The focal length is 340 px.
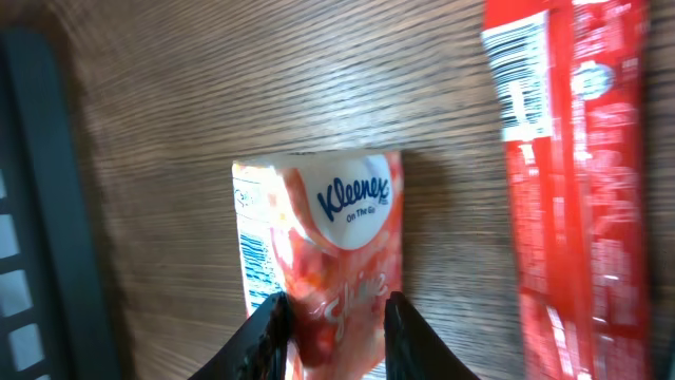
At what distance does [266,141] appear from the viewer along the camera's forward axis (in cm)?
15.1

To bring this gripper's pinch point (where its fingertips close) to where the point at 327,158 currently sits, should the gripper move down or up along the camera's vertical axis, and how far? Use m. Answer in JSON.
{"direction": "up", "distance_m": 0.042}

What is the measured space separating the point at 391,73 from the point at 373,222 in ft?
0.173

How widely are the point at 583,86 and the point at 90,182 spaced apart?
0.952 feet

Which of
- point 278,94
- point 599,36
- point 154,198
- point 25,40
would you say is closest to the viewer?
point 599,36

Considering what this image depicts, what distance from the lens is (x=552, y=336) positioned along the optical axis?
9.5 cm

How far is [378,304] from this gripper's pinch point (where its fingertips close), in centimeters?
1.6

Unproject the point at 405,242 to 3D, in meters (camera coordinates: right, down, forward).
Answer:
(0.024, 0.019, 0.125)

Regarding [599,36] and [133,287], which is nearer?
[599,36]

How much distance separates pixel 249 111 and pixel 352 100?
0.053 m

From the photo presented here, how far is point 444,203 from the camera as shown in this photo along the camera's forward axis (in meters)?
0.115

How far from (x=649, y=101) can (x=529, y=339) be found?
0.071m

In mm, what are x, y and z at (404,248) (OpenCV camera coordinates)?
(24, 21, 125)

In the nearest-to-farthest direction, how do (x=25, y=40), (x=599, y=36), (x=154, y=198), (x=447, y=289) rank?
1. (x=599, y=36)
2. (x=447, y=289)
3. (x=154, y=198)
4. (x=25, y=40)

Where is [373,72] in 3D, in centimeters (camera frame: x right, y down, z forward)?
(1.3, -4.2, 12.0)

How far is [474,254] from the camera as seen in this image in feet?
0.370

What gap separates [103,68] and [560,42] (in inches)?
9.52

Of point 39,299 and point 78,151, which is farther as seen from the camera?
point 78,151

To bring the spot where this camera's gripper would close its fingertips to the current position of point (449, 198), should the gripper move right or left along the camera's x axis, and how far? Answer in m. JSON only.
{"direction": "right", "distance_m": 0.038}

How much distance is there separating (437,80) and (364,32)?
0.032 m

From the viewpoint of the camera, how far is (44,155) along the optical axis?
232 mm

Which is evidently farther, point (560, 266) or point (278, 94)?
point (278, 94)

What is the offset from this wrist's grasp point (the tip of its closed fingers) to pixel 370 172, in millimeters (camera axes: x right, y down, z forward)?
(10, -39, 3)

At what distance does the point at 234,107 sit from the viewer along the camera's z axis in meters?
0.158

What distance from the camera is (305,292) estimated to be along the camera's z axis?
85mm

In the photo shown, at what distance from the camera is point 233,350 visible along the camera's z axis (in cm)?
6.3

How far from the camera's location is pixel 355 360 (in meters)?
0.098
